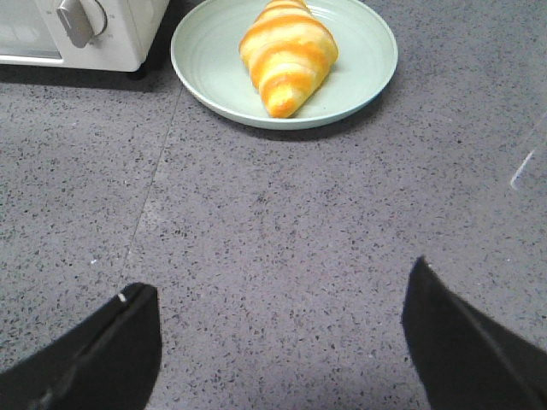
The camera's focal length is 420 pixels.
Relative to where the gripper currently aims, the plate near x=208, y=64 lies 63 mm to the left and 47 mm up.
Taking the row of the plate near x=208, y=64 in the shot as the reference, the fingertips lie below it.
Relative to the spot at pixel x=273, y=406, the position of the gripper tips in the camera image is higher.
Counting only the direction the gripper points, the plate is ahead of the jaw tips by 306 mm.
